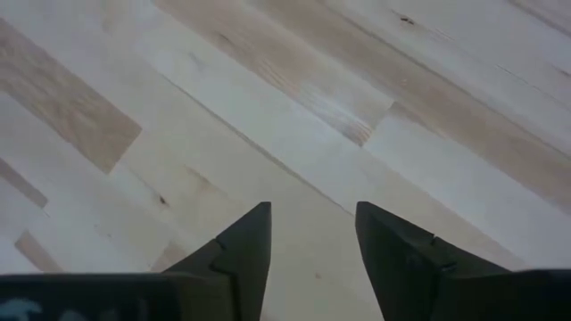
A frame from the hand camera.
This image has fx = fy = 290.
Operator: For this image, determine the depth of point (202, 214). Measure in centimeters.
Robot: Maybe 21.7 centimeters.
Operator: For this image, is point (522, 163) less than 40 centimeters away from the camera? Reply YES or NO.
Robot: YES
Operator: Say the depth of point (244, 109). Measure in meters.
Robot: I'd estimate 0.224 meters.
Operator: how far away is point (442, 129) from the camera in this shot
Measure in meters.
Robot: About 0.210 meters.
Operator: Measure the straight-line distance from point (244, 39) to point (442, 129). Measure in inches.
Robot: Around 6.6 inches, point to point.
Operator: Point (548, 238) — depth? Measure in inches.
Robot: Its depth is about 7.7 inches.
